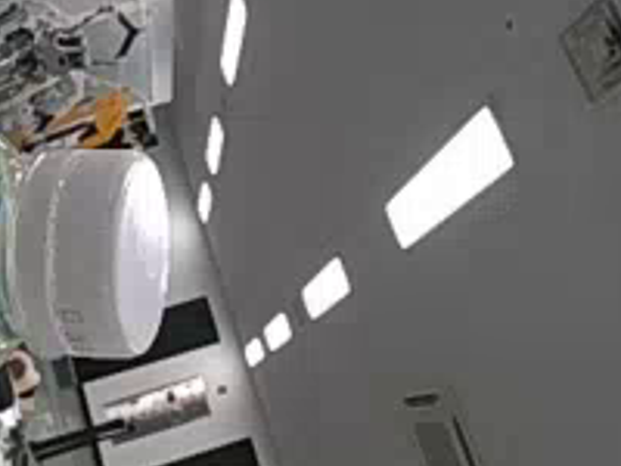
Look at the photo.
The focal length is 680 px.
Q: How far into the scene is the surface at <147, 389>, counting from the camera?
A: 22.8 ft
Q: How far into the scene is the surface at <104, 458>, counting from the camera?
A: 21.9 ft
Q: How far into the scene is the surface at <150, 461>, counting from the camera?
A: 22.3 ft
Q: How far into the scene is the surface at <41, 312>, counting from the camera?
A: 0.4 ft
